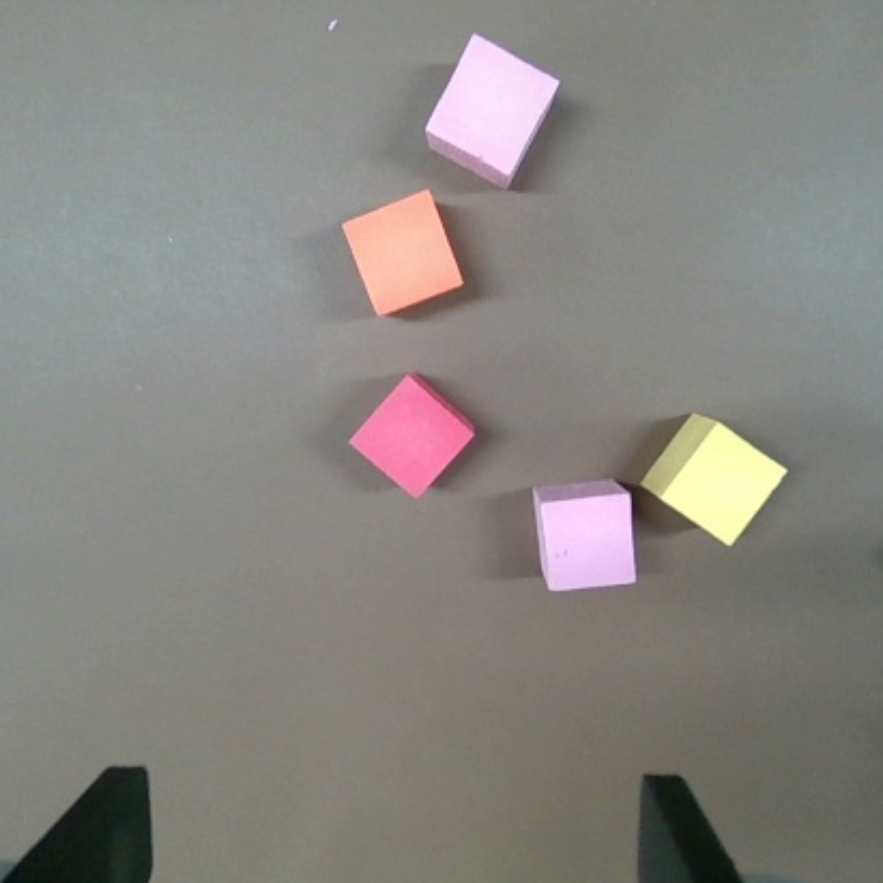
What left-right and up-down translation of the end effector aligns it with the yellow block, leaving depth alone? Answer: right: 0.185 meters and up: 0.047 meters
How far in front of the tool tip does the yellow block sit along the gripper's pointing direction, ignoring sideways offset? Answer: 0.396 meters
